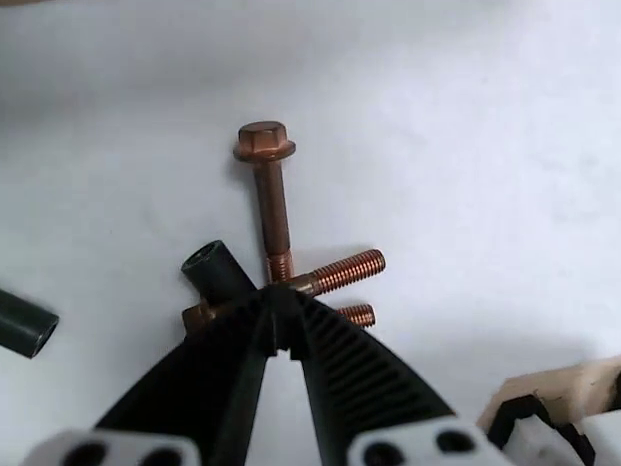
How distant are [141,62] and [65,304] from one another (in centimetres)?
9.9

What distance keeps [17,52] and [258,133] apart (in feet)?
0.28

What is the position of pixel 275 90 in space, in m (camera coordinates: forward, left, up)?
(0.157, 0.012, 0.049)

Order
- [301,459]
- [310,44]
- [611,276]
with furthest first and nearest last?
[301,459] > [611,276] > [310,44]

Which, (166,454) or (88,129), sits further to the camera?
(88,129)

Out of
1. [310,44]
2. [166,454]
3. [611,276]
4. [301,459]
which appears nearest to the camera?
[166,454]

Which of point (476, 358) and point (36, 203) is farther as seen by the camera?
point (476, 358)

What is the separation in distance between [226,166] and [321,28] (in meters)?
0.06

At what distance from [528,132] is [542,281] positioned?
60mm

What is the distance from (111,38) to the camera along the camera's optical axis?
5.95 inches

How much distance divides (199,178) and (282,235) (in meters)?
0.04

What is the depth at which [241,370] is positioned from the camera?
97mm

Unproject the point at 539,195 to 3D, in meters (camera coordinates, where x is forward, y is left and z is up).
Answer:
(0.169, -0.086, 0.014)

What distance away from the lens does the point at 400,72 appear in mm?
155

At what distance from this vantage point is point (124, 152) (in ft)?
0.53

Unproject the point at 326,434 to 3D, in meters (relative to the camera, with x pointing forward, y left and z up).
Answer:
(0.085, -0.003, -0.038)

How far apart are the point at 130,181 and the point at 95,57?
43 mm

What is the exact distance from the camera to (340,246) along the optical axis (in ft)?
0.57

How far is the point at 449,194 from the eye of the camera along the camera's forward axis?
16.9cm

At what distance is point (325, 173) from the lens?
0.17 metres

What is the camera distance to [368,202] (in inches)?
6.66

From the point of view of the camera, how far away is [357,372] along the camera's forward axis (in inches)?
3.76

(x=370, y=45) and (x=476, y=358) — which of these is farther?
(x=476, y=358)
